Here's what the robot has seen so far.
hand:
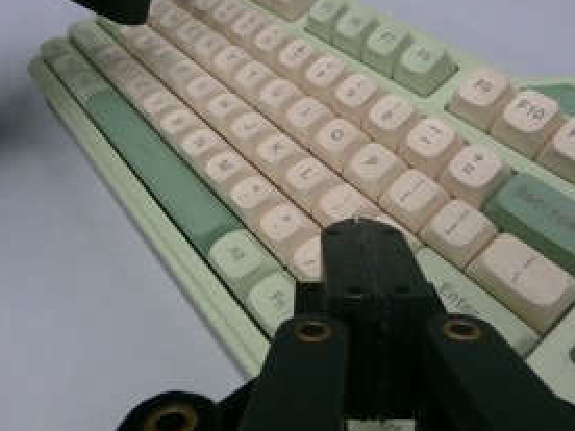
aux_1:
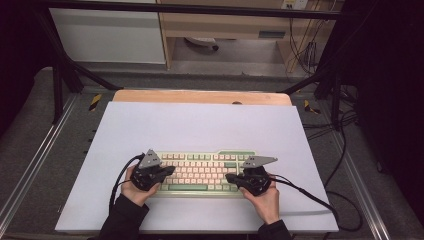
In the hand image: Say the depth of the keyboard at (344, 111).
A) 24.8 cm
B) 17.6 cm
B

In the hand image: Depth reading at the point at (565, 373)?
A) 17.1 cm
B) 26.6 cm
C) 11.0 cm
C

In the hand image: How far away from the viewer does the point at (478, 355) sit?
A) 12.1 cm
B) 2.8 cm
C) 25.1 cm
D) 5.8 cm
D

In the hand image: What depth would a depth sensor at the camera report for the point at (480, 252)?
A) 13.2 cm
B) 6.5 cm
A

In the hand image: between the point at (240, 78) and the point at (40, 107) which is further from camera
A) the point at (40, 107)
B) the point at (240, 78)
A

